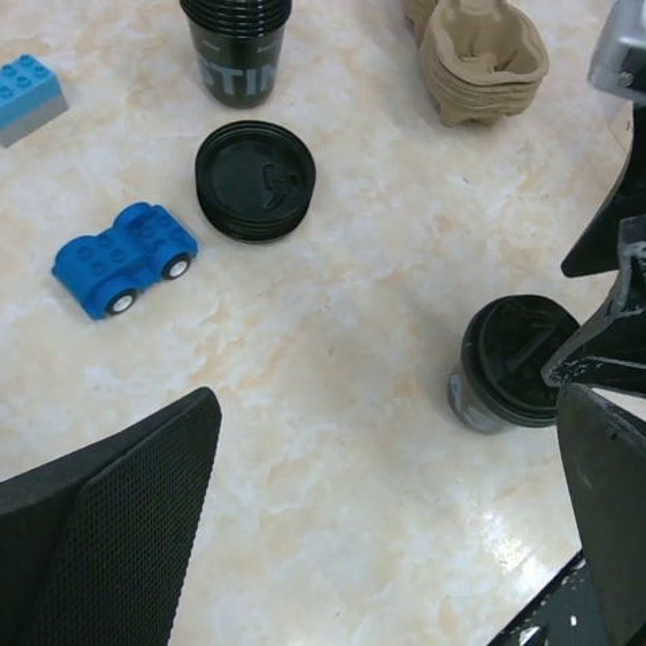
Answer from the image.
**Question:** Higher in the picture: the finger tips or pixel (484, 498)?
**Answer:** the finger tips

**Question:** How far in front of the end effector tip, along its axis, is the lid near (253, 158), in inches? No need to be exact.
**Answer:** 13 in

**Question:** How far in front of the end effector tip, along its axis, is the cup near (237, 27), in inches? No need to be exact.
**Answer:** 15 in

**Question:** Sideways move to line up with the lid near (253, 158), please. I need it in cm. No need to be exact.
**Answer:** left by 11 cm

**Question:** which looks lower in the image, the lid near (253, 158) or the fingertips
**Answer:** the fingertips

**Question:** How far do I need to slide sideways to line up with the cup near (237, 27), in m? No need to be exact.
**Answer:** left by 0.12 m

